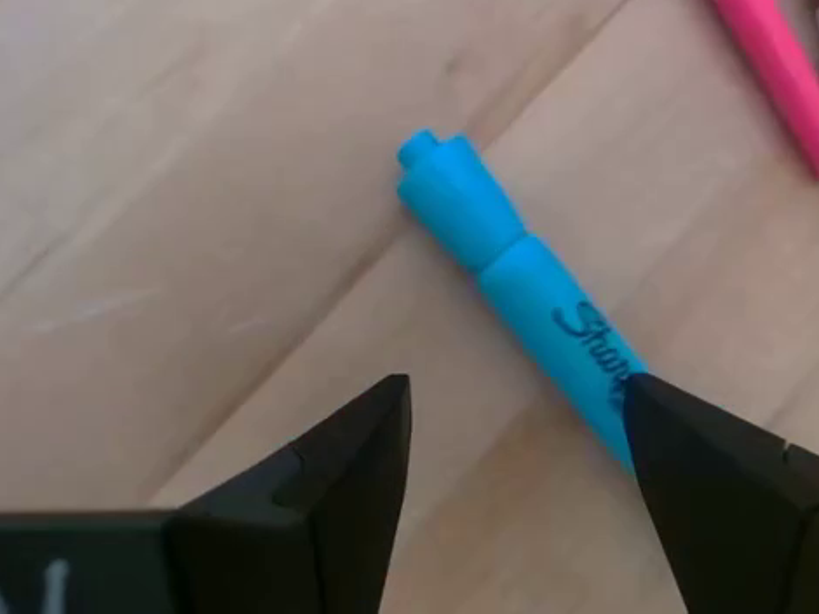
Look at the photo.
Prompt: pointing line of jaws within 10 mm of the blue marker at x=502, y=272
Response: No

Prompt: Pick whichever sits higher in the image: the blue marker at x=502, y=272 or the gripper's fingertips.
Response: The blue marker at x=502, y=272

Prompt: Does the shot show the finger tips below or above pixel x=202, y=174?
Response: Below

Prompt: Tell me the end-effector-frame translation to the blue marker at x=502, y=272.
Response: Left: 4 mm, up: 23 mm, forward: 11 mm

